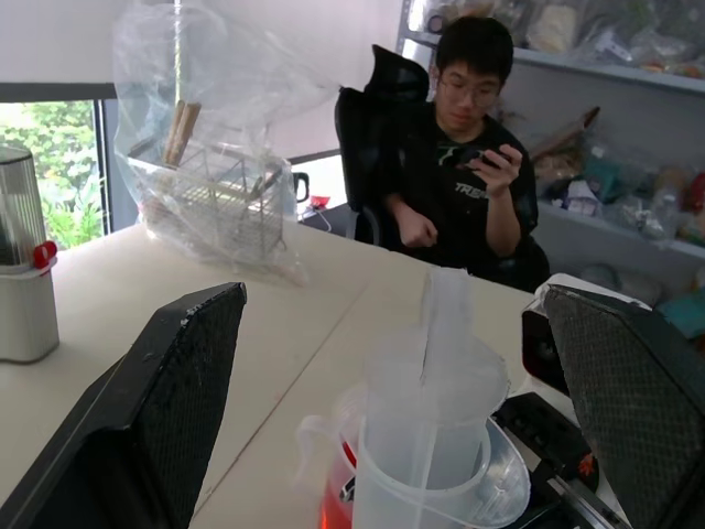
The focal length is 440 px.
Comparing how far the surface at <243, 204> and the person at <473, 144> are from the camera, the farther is the person at <473, 144>.
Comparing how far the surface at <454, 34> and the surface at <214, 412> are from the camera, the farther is the surface at <454, 34>.
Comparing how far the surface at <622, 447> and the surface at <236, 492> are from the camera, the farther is the surface at <236, 492>.
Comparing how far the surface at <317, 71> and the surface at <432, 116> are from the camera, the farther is the surface at <432, 116>.
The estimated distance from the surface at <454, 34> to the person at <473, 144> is 23.5 cm.
